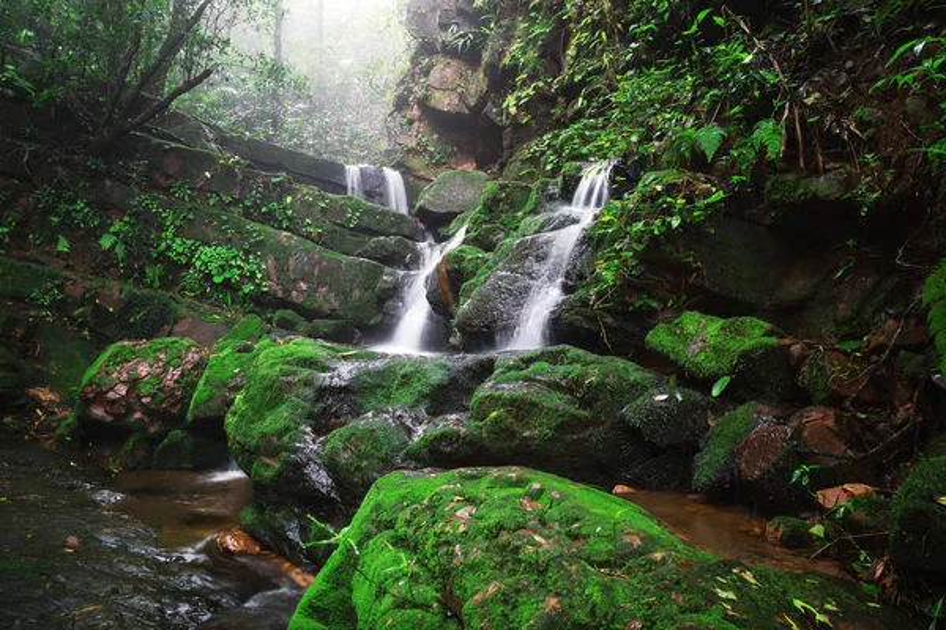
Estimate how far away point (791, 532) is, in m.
2.988
